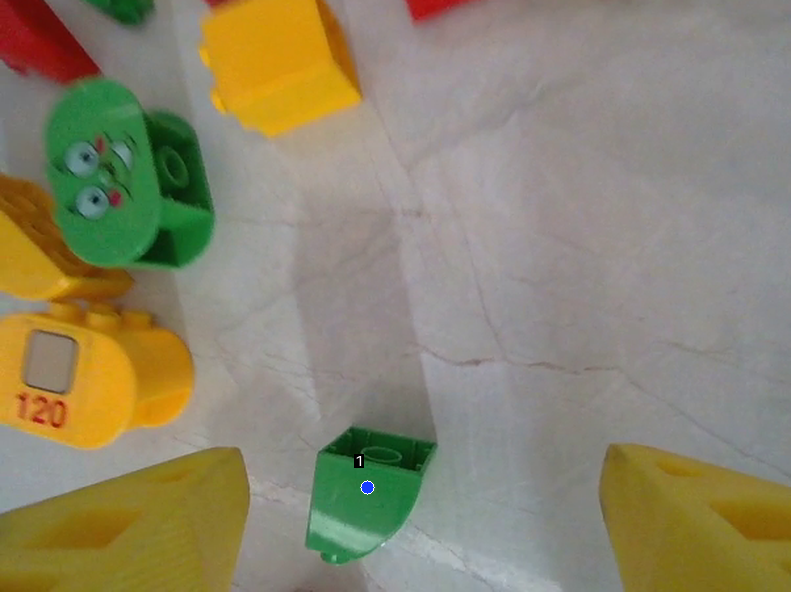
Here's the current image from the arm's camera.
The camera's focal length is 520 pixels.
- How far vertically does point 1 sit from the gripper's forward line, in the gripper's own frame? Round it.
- 2 inches down relative to the gripper axis.
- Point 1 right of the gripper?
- No.
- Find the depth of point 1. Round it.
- 6 inches from the camera.
